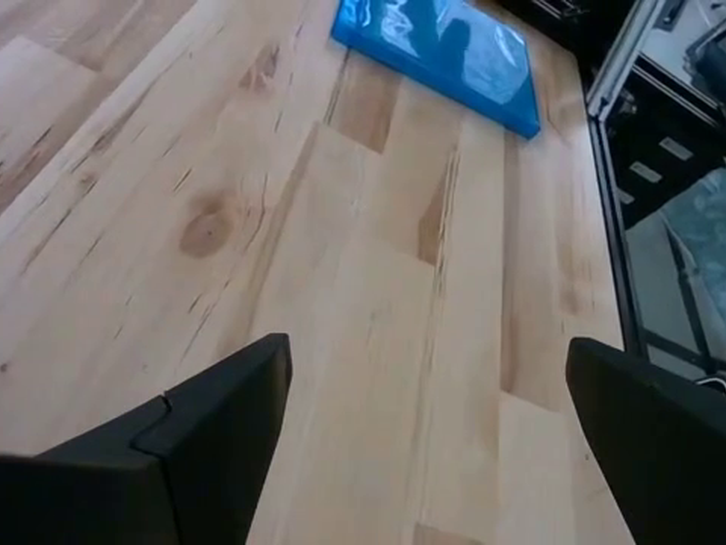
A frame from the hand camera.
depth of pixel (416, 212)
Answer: about 0.277 m
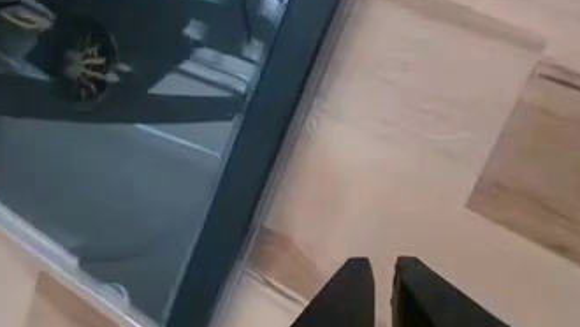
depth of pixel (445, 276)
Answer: about 0.143 m
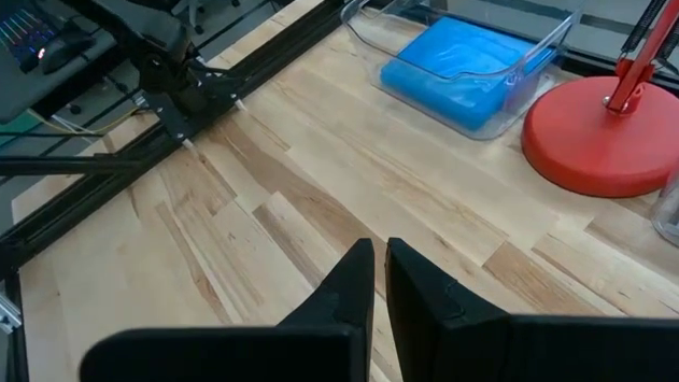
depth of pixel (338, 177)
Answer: about 0.447 m
